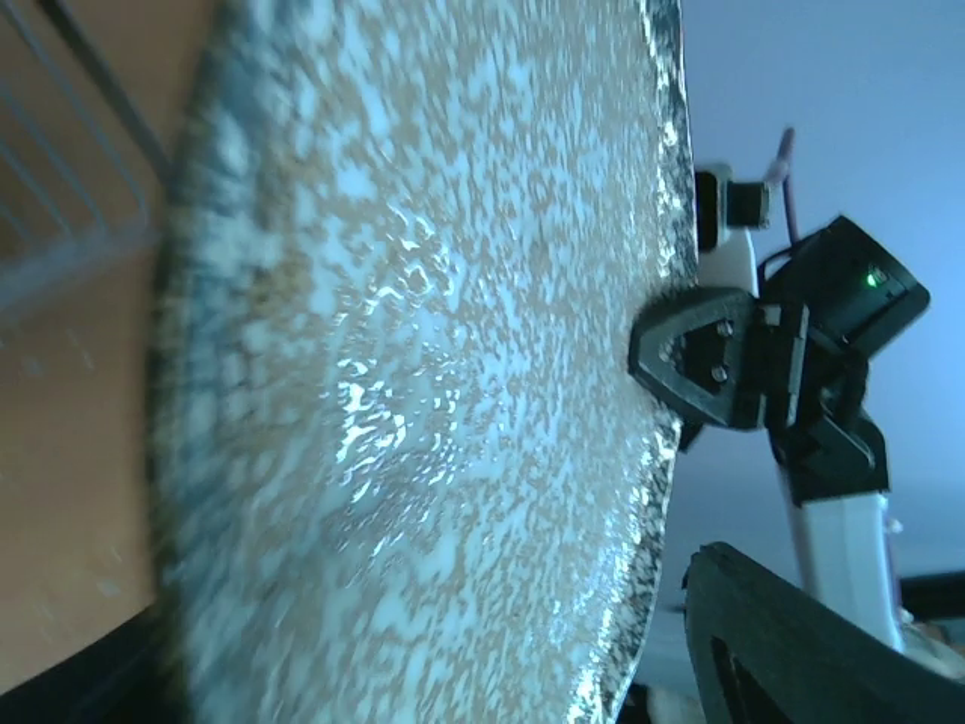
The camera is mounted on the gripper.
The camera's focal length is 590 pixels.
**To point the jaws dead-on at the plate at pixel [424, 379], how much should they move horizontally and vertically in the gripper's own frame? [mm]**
12 mm left; 23 mm up.

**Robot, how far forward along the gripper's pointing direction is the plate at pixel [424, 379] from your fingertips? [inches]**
Roughly 1.1 in.

